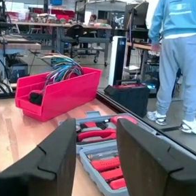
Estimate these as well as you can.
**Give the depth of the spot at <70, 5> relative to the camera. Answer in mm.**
4664

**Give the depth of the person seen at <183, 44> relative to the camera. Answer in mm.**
1983

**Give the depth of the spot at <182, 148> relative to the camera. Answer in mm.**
450

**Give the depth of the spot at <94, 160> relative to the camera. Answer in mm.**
390

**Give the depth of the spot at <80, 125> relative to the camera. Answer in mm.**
520

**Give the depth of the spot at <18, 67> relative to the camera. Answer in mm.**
2224

